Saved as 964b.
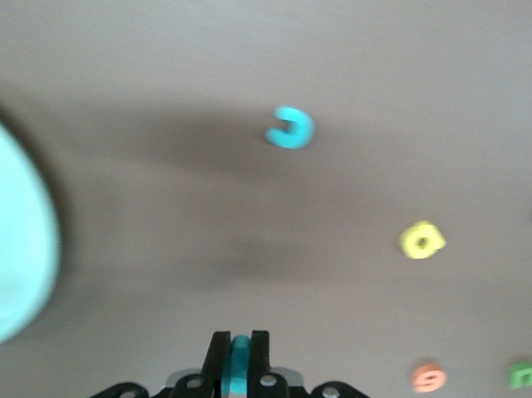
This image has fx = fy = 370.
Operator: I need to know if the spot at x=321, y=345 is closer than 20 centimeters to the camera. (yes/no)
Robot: no
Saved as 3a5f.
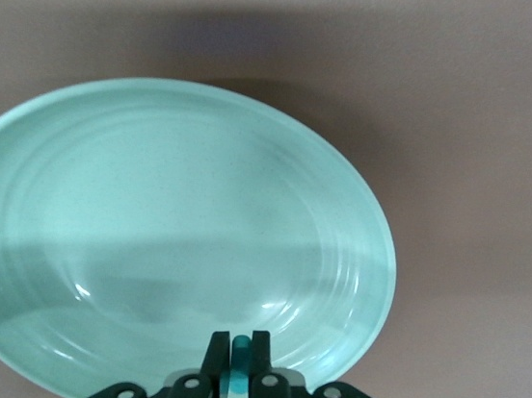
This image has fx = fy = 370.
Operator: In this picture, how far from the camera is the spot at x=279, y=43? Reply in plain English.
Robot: About 13.9 centimeters from the camera.
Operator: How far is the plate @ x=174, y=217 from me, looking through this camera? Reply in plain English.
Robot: It's roughly 17.1 centimeters from the lens.
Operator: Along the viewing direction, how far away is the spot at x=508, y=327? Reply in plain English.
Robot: It's about 22.2 centimeters away.
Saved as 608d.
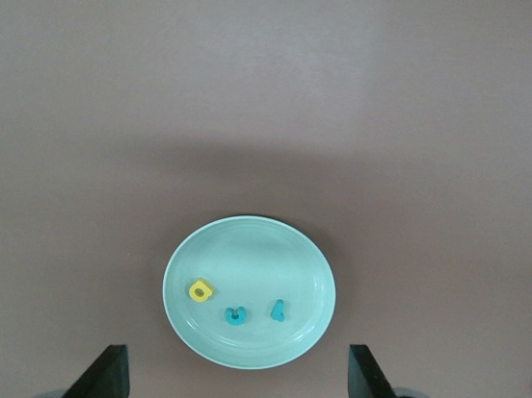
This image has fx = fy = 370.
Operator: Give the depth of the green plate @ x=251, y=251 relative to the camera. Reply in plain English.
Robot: The depth is 43.1 centimeters.
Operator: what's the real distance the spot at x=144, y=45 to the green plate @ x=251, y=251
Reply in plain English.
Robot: Just about 24.6 centimeters.
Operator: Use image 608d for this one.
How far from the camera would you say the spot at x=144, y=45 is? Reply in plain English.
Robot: Estimated at 37.7 centimeters.
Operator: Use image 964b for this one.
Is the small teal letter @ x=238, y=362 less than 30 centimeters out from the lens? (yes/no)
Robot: yes
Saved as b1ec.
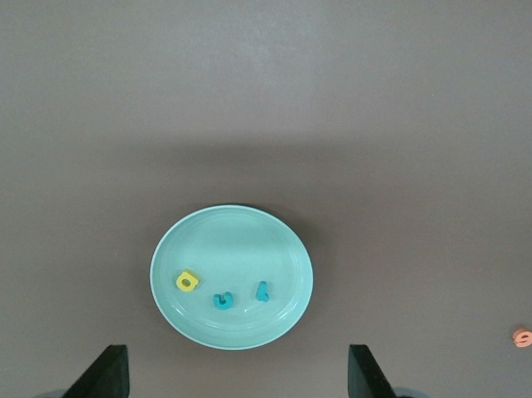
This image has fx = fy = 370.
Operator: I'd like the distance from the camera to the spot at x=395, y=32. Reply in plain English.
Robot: Around 40.1 centimeters.
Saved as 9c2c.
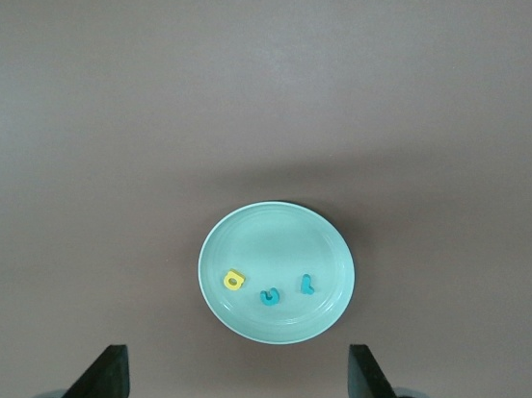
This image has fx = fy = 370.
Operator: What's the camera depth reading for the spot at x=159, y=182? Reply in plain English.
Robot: I'd say 47.6 centimeters.
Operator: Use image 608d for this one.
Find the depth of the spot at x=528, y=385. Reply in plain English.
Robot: Looks like 48.2 centimeters.
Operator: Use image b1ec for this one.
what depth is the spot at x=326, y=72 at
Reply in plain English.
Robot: Looks like 41.0 centimeters.
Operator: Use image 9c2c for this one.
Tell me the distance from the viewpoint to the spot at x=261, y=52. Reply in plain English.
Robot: The camera is 42.7 centimeters from the spot at x=261, y=52.
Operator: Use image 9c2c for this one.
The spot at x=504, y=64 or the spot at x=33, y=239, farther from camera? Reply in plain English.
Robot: It's the spot at x=33, y=239.
